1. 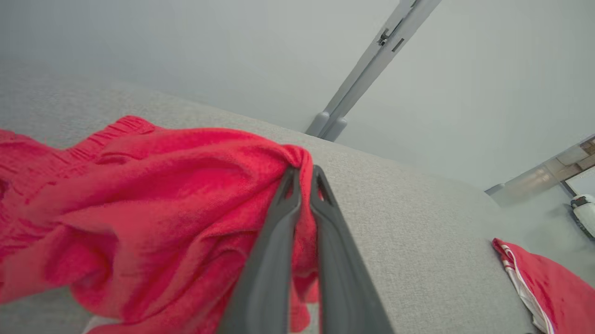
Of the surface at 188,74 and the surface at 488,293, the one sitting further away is the surface at 188,74.
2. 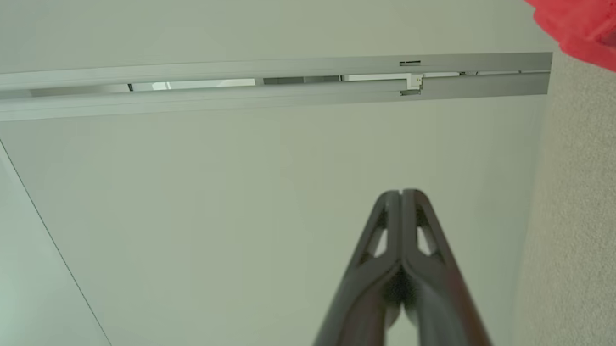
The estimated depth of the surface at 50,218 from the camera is 51 centimetres.
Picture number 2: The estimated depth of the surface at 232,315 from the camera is 55 centimetres.
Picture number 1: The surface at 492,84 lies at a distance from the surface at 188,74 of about 80 centimetres.
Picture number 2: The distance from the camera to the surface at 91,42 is 41 centimetres.
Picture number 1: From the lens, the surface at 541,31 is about 50 centimetres away.
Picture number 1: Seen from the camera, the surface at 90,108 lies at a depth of 21 centimetres.
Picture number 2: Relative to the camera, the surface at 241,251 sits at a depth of 50 centimetres.
